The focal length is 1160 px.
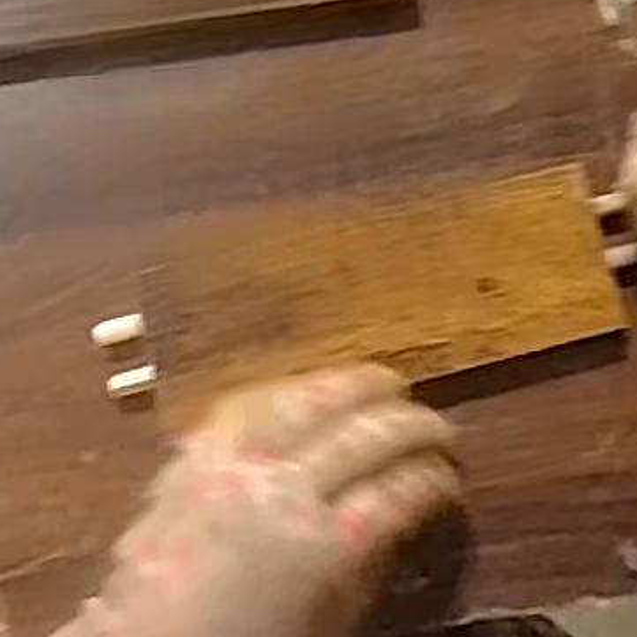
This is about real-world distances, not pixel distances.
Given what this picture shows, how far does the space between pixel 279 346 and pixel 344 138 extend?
0.086 metres

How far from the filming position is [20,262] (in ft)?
1.402

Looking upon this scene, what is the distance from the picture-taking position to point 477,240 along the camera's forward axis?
444 mm

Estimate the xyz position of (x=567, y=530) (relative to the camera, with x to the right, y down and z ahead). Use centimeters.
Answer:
(9.3, 8.0, 45.8)

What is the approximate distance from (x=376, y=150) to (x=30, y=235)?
5.40 inches

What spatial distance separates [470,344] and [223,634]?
143 mm

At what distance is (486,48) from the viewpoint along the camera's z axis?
0.465m

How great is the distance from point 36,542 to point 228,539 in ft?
0.309

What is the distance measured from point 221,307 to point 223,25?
112 millimetres

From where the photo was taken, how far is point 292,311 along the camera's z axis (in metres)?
0.433

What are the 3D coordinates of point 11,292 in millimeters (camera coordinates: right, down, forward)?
(-116, -10, 426)

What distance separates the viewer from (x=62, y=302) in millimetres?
427

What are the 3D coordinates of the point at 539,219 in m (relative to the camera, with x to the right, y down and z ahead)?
(0.082, -0.038, 0.444)

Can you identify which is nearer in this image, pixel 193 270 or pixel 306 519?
pixel 306 519

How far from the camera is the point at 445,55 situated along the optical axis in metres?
0.461

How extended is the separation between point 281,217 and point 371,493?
111 mm

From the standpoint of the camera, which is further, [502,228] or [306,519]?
[502,228]

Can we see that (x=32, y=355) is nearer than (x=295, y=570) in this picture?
No

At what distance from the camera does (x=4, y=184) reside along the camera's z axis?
431 mm

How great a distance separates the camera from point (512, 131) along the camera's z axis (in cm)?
46.4

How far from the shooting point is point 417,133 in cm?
45.5
